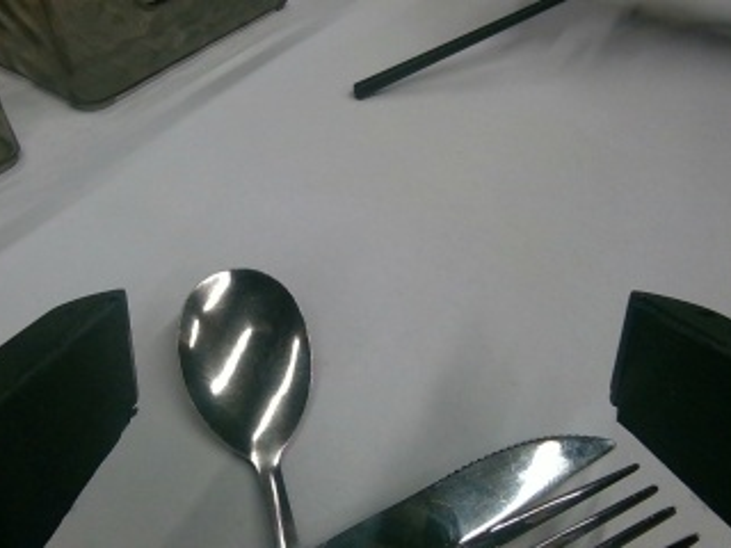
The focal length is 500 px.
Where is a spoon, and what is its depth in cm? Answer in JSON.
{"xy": [243, 345], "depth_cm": 13.4}
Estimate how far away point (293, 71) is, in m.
0.244
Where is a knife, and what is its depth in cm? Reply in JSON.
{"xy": [478, 496], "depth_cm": 12.2}
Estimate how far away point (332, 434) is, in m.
0.131
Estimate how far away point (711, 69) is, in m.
0.303
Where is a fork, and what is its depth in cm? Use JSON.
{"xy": [519, 524], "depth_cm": 11.9}
